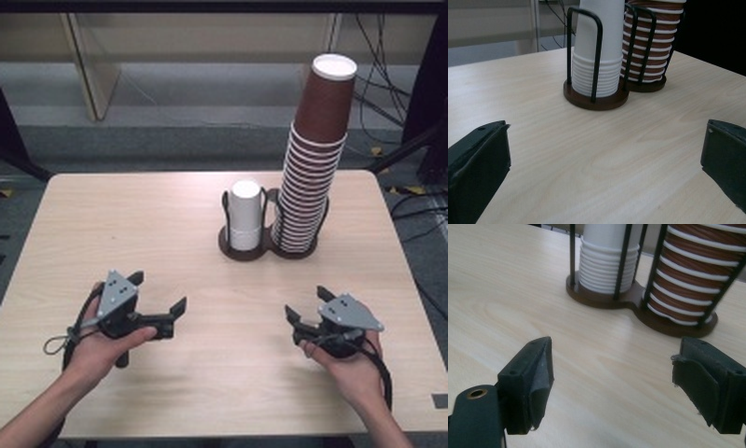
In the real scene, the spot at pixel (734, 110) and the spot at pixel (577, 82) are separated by 25.9 cm, point to point.
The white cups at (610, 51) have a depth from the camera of 27.0 cm.
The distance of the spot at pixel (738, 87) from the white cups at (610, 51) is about 29.9 cm.
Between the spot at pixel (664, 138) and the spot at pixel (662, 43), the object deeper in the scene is the spot at pixel (662, 43).
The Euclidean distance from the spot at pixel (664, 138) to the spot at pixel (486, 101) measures 25.3 cm.
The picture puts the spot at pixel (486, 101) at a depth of 28.7 cm.
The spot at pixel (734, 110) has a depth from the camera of 33.5 cm.
